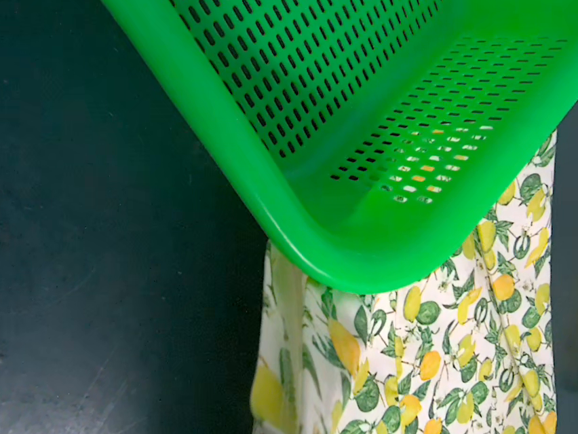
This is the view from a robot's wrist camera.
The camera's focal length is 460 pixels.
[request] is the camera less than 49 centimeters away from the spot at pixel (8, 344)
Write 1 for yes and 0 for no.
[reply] 1
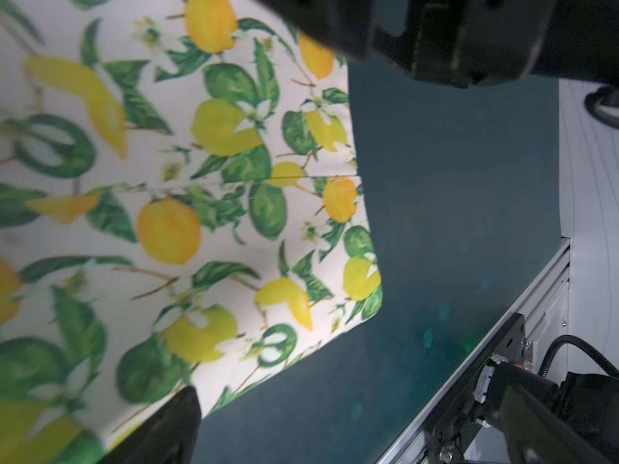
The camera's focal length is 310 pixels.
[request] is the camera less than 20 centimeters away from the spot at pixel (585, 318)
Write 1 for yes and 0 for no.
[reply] 0
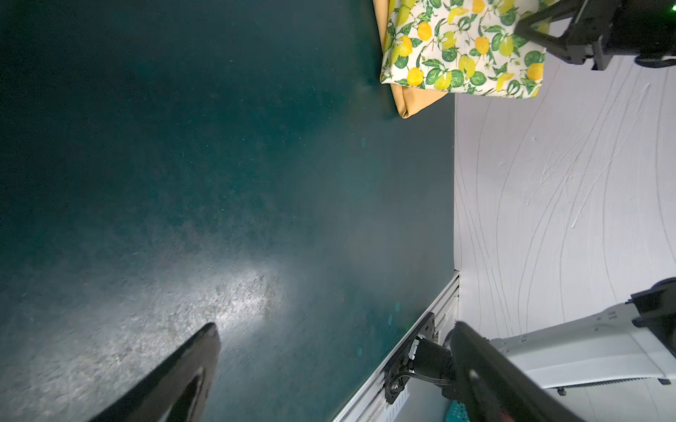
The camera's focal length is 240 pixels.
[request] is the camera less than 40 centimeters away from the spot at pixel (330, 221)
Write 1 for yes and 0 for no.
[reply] 1
